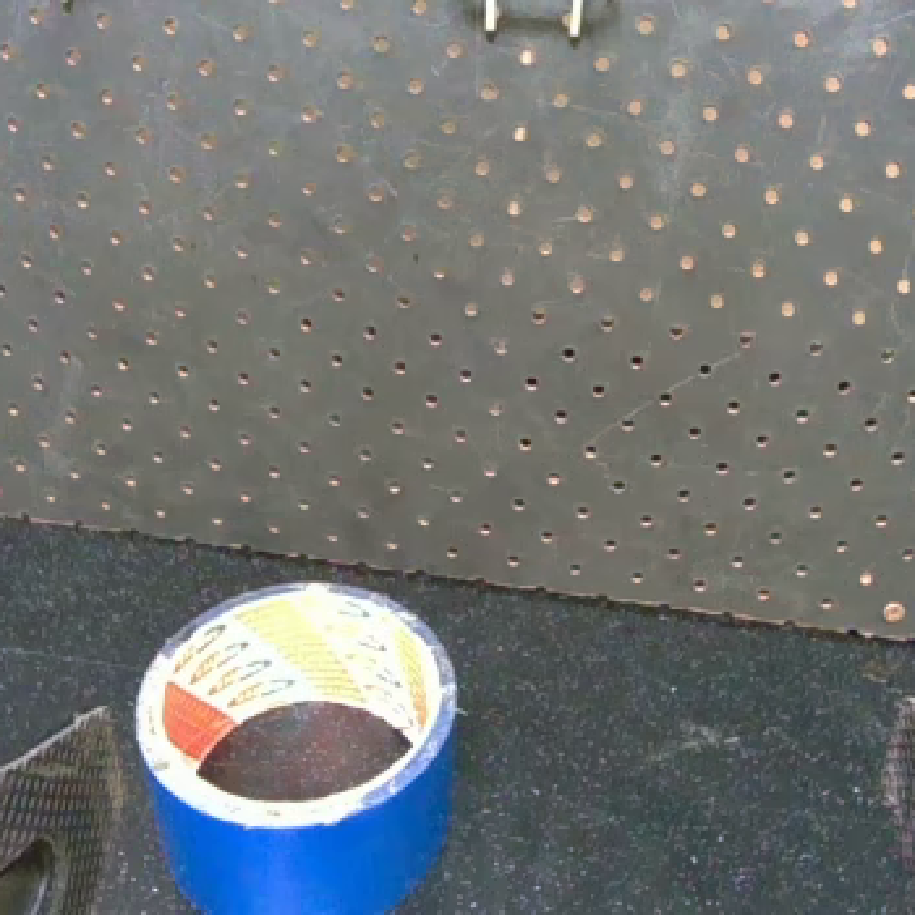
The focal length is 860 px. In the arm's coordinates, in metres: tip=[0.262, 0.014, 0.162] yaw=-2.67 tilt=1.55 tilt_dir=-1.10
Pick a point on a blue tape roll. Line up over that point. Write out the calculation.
Blue tape roll: at (299, 748)
Going straight down, the gripper lands: below the image
Offset right in the image ≈ -0.060 m
Offset up in the image ≈ 0.129 m
Image right, in the arm's axes = (cos(yaw), sin(yaw)) = (cos(-2.67), sin(-2.67)) = (-0.891, -0.454)
Image up, in the arm's axes = (-sin(yaw), cos(yaw)) = (0.454, -0.891)
Move = offset right × image right + offset up × image up = -0.060 × (-0.891, -0.454) + 0.129 × (0.454, -0.891) = (0.112, -0.088) m
Goal = tip + move = (0.262, 0.014) + (0.112, -0.088) = (0.374, -0.074) m
Length of the move = √(0.112² + (-0.088)²) = 0.142 m
Lined up before moving (within 0.02 m)? 0.142 ≥ 0.02, so no
